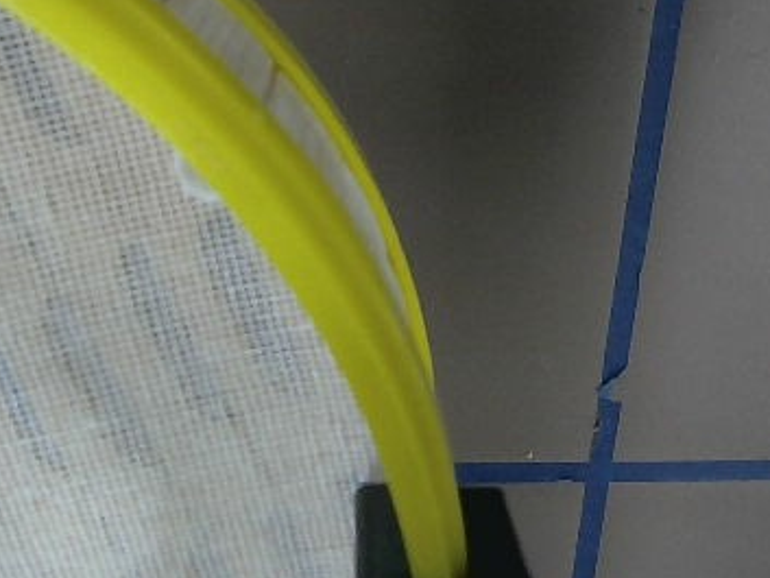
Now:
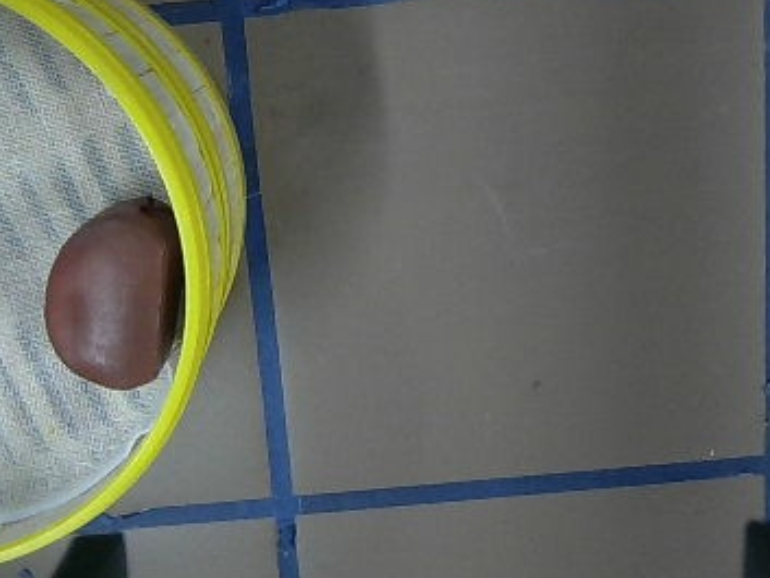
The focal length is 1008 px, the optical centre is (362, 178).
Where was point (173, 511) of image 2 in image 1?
out of view
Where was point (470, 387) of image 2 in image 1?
hidden
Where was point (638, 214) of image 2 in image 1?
[477, 179]
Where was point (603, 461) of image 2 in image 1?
hidden
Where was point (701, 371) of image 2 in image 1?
[529, 366]
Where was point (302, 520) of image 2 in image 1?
hidden
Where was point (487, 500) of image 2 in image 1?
hidden
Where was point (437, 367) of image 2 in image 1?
hidden
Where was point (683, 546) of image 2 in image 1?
hidden
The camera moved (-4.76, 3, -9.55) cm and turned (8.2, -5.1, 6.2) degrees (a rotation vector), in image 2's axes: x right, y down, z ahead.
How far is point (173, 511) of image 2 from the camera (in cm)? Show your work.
Match in image 1: out of view, so can't triangulate
Depth ≈ 49.0 cm
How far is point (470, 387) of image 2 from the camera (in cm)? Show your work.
Match in image 1: hidden, so can't triangulate
Depth ≈ 47.8 cm
